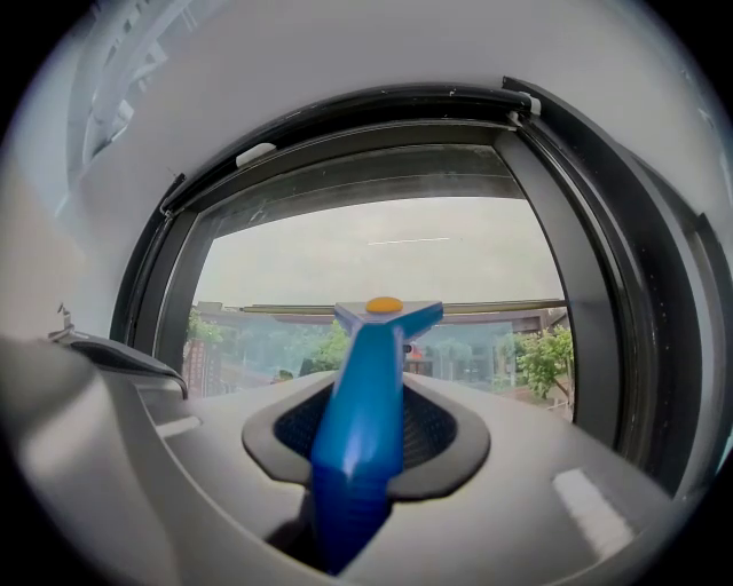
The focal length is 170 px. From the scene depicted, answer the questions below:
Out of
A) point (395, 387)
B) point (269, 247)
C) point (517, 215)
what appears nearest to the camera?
point (395, 387)

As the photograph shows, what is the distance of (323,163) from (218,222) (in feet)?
0.995

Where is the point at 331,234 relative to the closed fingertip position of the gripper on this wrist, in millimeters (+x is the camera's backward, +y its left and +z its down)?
(-131, 48, -133)

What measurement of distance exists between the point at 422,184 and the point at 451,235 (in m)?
0.092

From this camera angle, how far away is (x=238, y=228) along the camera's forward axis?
0.301 m

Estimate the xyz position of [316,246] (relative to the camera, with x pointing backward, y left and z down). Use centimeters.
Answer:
(-23.9, 7.7, -6.3)

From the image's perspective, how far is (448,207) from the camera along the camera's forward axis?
0.206 metres

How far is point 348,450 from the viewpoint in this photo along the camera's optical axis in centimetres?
5.1

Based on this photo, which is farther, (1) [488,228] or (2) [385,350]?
(1) [488,228]

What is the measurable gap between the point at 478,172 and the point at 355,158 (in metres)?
0.206

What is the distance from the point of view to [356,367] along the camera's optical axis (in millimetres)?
80

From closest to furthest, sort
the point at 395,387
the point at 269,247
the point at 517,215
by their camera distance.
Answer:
the point at 395,387, the point at 517,215, the point at 269,247

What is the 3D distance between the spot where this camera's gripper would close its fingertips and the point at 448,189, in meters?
0.251

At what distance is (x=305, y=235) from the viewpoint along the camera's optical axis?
24.9 cm

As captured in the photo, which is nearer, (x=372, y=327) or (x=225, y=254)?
(x=372, y=327)

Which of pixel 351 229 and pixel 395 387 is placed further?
pixel 351 229

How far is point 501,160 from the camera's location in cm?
20.0

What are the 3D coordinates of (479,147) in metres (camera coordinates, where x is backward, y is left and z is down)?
(-0.217, -0.189, -0.248)

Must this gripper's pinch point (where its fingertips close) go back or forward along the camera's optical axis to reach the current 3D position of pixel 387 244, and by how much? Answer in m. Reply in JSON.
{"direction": "forward", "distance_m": 0.109}

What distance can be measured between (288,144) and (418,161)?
0.660 feet

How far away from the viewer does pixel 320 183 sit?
0.270 metres

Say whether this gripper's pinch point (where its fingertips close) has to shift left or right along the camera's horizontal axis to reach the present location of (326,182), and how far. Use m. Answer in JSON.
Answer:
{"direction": "left", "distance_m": 0.067}

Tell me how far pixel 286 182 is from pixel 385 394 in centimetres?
38.5

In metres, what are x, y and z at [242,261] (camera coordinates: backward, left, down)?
(-0.274, 0.235, -0.053)

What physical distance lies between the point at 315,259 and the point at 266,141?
0.199 m

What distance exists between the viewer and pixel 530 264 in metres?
0.161

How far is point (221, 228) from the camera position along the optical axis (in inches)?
12.66
